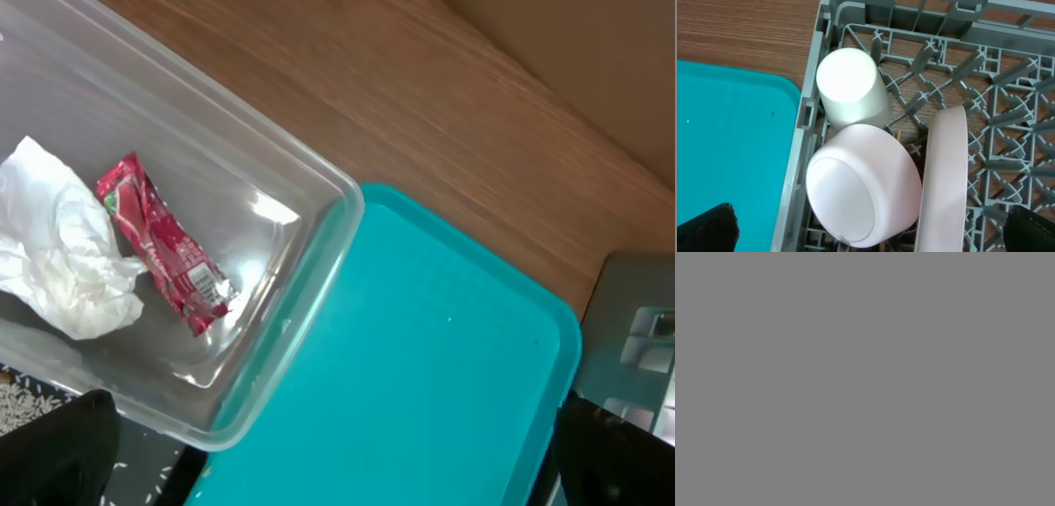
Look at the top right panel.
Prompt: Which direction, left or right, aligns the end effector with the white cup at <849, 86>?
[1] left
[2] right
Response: [1] left

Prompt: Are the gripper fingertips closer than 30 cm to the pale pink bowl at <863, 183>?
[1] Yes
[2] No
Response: [1] Yes

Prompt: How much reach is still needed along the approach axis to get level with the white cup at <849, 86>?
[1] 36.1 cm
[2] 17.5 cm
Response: [2] 17.5 cm

